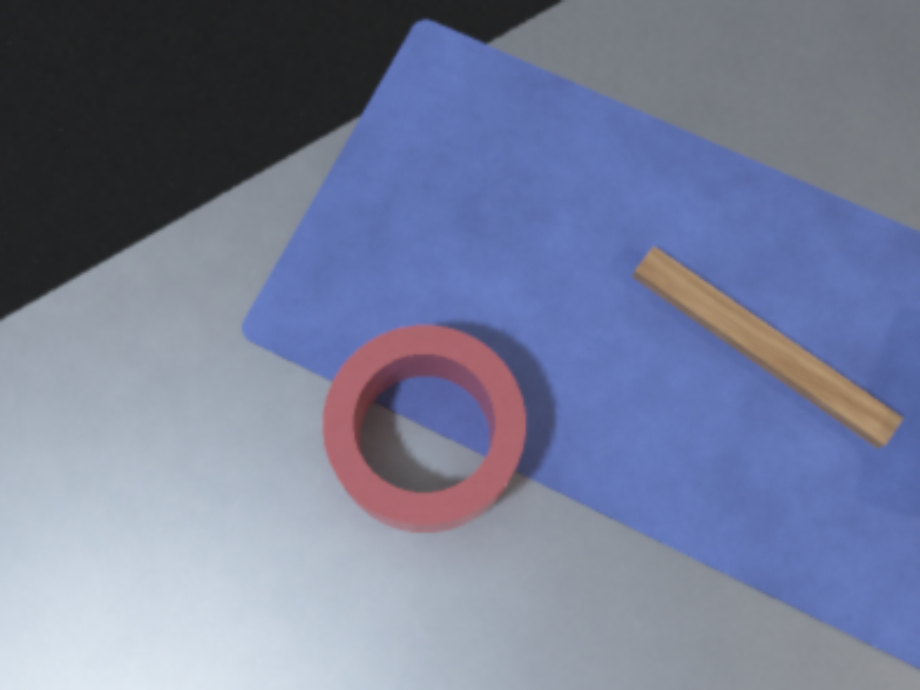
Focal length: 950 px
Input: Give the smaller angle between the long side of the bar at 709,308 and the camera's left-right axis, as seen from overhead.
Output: 37 degrees
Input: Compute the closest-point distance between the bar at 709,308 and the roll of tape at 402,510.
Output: 10.7 centimetres
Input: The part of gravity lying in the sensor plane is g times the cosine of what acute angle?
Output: 73 degrees
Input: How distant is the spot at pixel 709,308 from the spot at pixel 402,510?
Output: 22.2 centimetres
